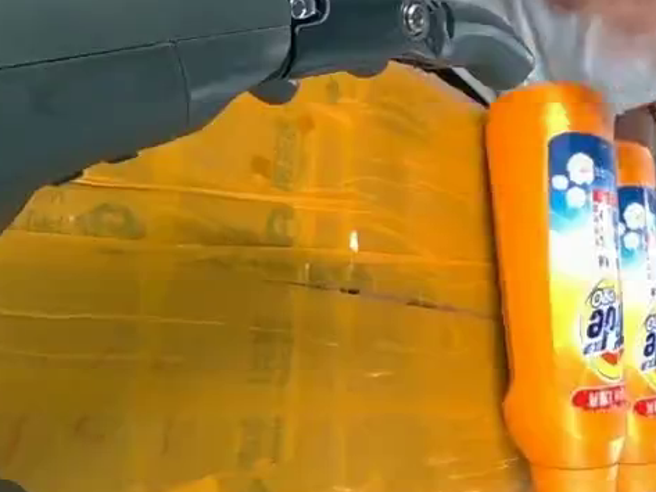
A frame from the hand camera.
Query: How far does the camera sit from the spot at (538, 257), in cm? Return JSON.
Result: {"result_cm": 35.4}
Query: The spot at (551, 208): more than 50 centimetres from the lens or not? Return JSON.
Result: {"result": false}
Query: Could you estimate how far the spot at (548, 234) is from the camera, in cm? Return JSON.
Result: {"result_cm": 35.3}
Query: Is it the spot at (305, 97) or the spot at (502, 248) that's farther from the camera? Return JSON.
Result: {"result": "spot at (502, 248)"}
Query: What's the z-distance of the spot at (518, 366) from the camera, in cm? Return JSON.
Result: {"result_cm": 36.4}
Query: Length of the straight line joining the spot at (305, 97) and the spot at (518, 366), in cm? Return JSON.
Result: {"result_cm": 20.9}
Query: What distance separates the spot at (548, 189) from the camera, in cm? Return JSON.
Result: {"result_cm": 35.5}
